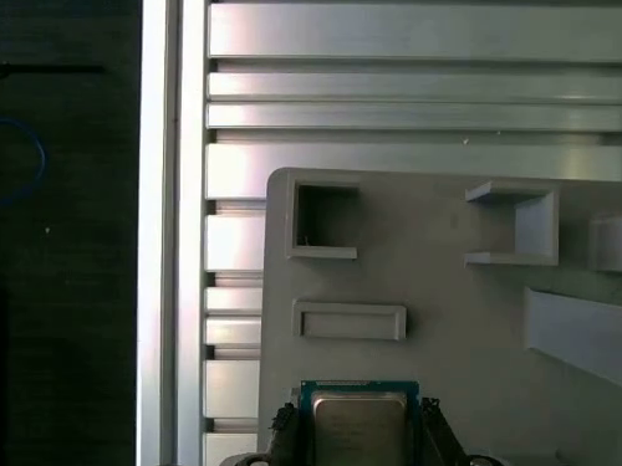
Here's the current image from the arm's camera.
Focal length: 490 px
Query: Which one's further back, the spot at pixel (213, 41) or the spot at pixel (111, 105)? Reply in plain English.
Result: My answer is the spot at pixel (111, 105).
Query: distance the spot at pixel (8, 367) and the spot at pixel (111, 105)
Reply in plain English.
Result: Somewhere around 25 inches.
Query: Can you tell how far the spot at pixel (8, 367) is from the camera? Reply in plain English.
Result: Somewhere near 45 inches.
